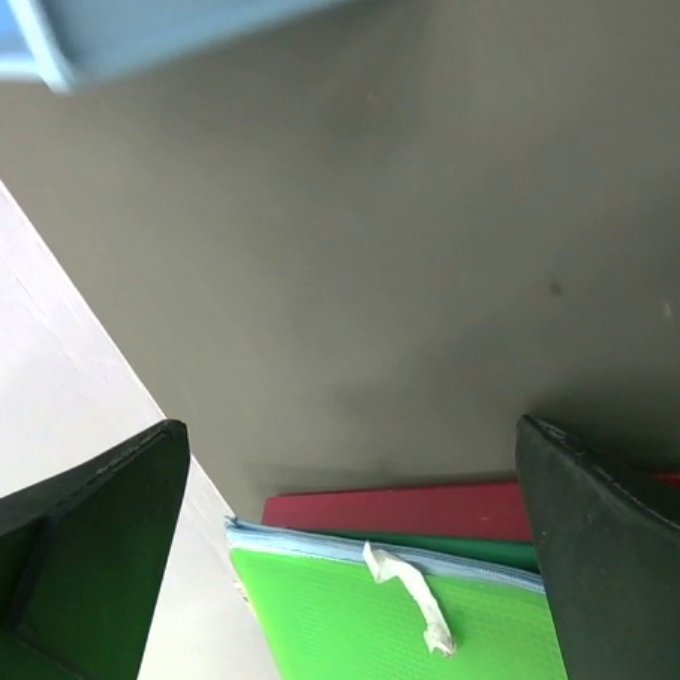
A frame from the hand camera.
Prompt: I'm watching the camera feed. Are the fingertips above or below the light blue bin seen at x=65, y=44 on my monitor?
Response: below

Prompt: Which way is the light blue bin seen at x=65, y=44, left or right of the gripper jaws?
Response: left

